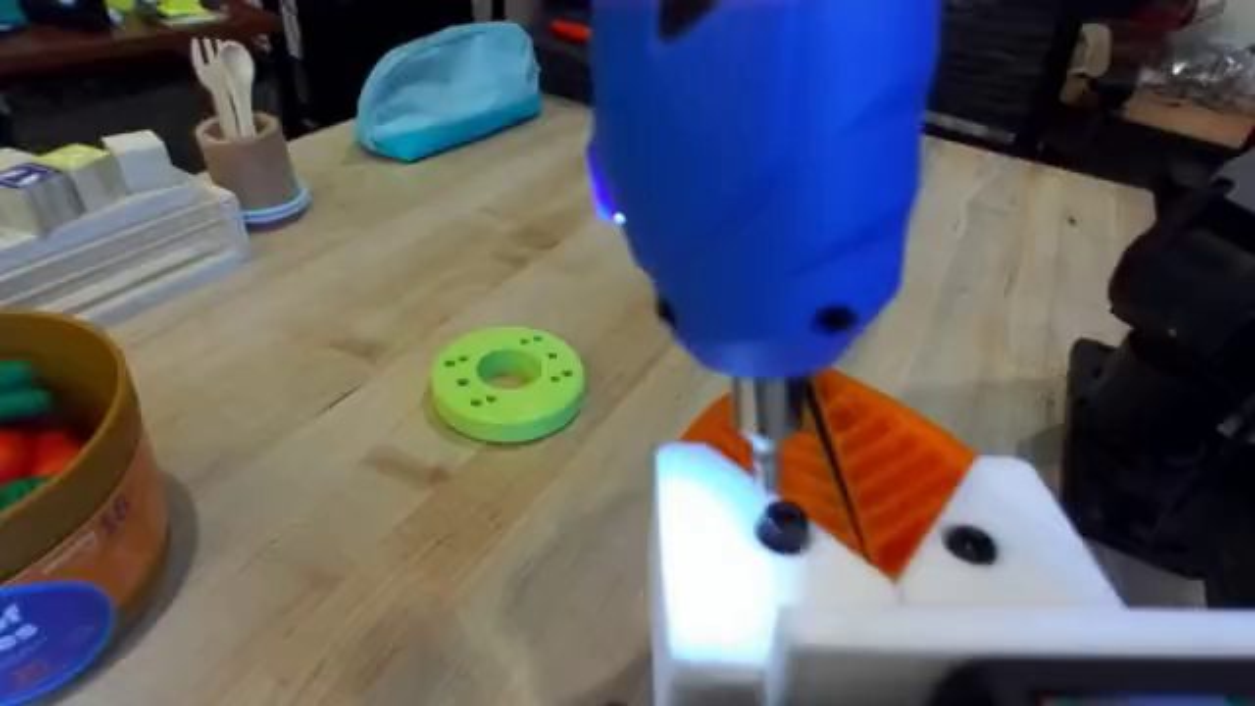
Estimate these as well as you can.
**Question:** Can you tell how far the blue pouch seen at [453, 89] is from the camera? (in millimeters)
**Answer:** 694 millimeters

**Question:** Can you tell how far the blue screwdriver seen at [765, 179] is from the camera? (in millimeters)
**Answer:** 88 millimeters

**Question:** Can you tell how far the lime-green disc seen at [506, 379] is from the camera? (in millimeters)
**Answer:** 432 millimeters

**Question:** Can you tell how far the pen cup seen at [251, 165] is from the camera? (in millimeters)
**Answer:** 529 millimeters

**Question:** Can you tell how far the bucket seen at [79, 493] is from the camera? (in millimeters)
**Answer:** 238 millimeters

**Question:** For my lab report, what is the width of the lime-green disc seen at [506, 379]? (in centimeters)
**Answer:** 8.5 centimeters

